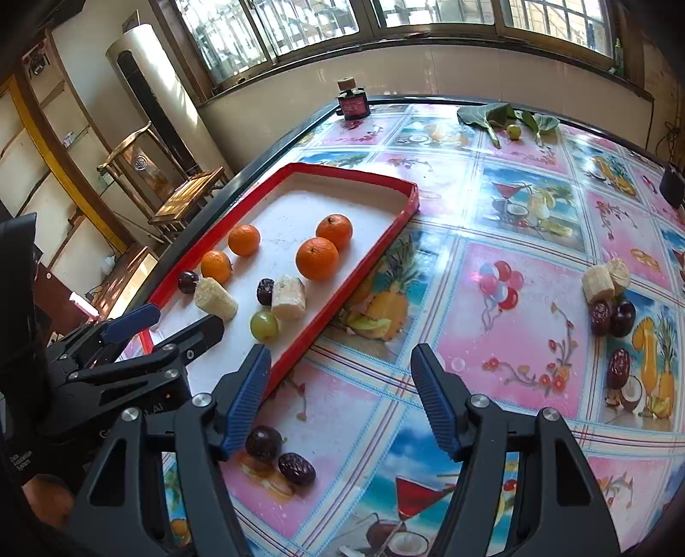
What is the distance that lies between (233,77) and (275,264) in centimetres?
177.1

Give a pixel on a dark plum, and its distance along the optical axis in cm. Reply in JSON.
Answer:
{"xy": [263, 444], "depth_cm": 14.0}

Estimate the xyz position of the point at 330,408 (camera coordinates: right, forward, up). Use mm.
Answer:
(-6, 161, -84)

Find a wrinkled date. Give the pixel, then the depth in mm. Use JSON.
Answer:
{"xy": [296, 468], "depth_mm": 129}

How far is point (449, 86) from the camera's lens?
821mm

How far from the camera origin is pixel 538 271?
0.549ft

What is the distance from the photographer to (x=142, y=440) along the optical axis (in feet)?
0.173

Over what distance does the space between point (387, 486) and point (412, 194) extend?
22.1 cm

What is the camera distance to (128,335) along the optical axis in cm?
13.6

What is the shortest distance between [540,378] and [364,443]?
122mm

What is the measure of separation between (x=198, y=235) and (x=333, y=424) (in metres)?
0.318

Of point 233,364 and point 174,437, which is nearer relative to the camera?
point 174,437

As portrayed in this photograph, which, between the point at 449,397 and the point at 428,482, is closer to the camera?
the point at 449,397

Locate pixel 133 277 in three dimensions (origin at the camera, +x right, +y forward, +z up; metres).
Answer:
(-1.220, 1.211, 0.027)

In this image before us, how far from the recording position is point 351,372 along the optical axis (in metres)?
0.172

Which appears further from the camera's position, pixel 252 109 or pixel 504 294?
pixel 252 109

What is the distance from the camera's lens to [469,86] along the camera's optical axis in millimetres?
775

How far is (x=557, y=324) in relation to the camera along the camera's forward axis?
140 mm

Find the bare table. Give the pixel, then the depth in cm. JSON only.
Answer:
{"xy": [514, 309], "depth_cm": 15.9}

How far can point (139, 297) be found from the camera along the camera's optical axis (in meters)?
0.306
